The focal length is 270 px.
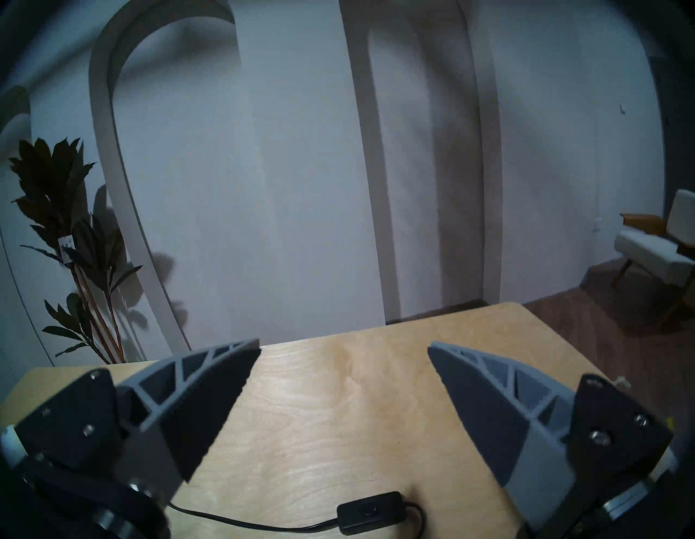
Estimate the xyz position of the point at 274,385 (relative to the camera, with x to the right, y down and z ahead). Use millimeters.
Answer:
(-103, 175, 381)

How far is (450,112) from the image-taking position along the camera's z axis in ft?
4.855

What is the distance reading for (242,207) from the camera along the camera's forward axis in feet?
4.718

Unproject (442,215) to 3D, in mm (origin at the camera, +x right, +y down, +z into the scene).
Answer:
(632, -336, 1664)

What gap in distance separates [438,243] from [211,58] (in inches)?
66.75

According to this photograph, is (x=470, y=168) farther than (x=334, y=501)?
Yes

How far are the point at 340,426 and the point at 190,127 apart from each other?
156.3 centimetres

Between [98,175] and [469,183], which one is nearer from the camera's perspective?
[98,175]

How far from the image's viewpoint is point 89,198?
1.121 metres

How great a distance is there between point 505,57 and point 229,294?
2.129m

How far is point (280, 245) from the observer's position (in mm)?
1391

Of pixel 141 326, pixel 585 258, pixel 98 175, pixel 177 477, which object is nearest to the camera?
pixel 177 477

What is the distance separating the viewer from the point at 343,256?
1447 millimetres

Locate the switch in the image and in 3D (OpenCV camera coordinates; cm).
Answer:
[370, 511], at (2.3, 20.9, 19.5)

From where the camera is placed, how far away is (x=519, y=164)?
1433 mm

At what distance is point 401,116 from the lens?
1452mm

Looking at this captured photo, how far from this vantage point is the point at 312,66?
3.721 ft

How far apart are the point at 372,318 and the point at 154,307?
127.2 centimetres
